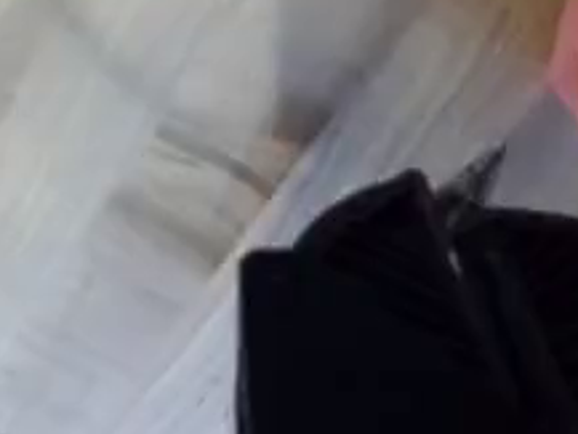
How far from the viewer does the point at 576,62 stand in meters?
0.283

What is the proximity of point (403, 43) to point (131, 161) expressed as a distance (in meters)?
0.100

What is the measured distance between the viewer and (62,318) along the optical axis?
0.362m

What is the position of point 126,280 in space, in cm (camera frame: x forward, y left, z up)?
(35.2, 6.0, -2.3)

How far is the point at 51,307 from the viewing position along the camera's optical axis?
0.361m

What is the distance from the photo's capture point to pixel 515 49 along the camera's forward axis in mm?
303

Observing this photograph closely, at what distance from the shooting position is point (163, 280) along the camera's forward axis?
1.151 ft

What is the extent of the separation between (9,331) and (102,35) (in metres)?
0.126

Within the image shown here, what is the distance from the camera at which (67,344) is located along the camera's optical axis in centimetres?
36.8

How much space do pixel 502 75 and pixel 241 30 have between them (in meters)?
0.083

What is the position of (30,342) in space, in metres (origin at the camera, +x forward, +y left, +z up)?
(0.368, 0.099, -0.048)

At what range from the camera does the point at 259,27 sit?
0.305 metres

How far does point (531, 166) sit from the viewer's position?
0.320 metres

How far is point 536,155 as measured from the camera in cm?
31.8

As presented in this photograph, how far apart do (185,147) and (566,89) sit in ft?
0.403

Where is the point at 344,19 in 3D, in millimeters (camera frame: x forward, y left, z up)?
(302, -17, 62)

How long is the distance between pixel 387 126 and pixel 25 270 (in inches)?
5.63
